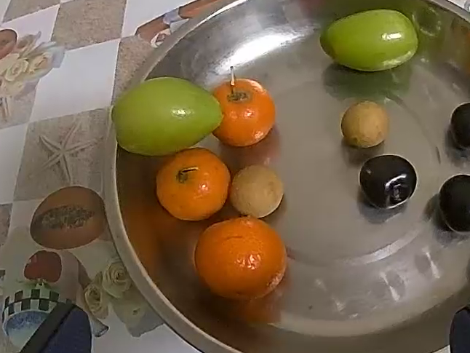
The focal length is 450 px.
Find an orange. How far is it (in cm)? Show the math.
Location: (194, 179)
Edge pixels: (167, 211), (219, 159)
Size in pixels = √((219 - 167)² + (211 - 159)²) = 74 px
Real size ≈ 3.6 cm
Depth = focal length · real size / size in pixels = 450 · 3.6 / 74 = 21.9 cm
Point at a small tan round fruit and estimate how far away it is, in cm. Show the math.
Location: (255, 192)
Edge pixels: (231, 184), (281, 197)
Size in pixels = √((281 - 231)² + (197 - 184)²) = 52 px
Real size ≈ 2.5 cm
Depth = focal length · real size / size in pixels = 450 · 2.5 / 52 = 21.6 cm
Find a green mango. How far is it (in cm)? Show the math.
Location: (166, 113)
Edge pixels: (115, 127), (218, 101)
Size in pixels = √((218 - 115)² + (127 - 101)²) = 106 px
Real size ≈ 5.1 cm
Depth = focal length · real size / size in pixels = 450 · 5.1 / 106 = 21.7 cm
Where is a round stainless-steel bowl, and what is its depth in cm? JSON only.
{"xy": [372, 291], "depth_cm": 20.5}
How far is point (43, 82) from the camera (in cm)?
29.4
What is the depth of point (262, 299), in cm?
20.9
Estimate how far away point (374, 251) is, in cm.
21.4
